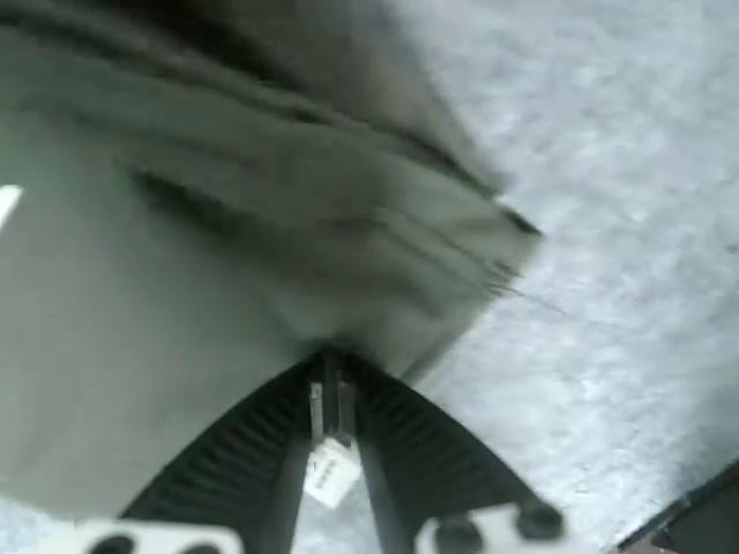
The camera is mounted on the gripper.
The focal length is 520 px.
Judge whether point 189,216 lies more than 5 centimetres away from the camera. Yes or no?
yes
Who is nearer to the camera, point 458,194 or point 116,65?
point 116,65
So which is further, point 419,209 or point 401,464?
point 419,209
How far does the camera sit from point 136,436? Roughly is fine. Write numbers in words.
sixteen centimetres
point 37,215 further than 20 centimetres from cam
Yes or no?
no
